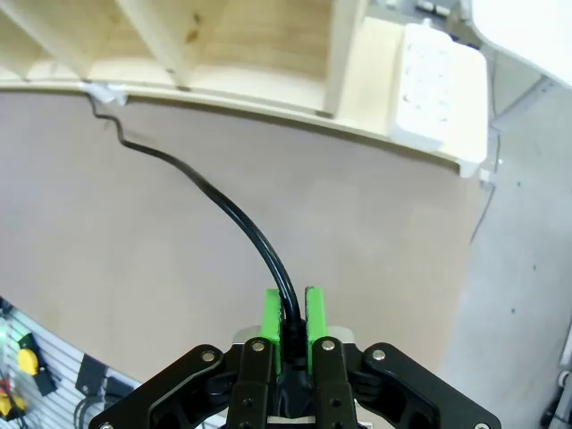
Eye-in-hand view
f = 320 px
Operator: Need to know if the white power strip at (437, 84) is further from the camera than the spot at (364, 200).
Robot: No.
Operator: Which sits closer to the camera, the spot at (432, 217) or the spot at (504, 307), in this frame?
Robot: The spot at (432, 217).
Operator: Report the depth value at the spot at (213, 105).
Robot: 45.2 cm.
Operator: How distant is the white power strip at (437, 84) from the clip at (105, 92)?
Robot: 49.6 cm.
Operator: Of the spot at (123, 116) and the spot at (256, 73), which sits deeper in the scene?
Robot: The spot at (123, 116).
Operator: How far is the clip at (105, 92) from where the picture was taken?
Robot: 44.6 cm.
Operator: please estimate depth for the spot at (119, 113)
Robot: 46.3 cm.
Operator: What's the spatial distance between the spot at (119, 113) and the spot at (256, 73)?
Robot: 24.8 cm.
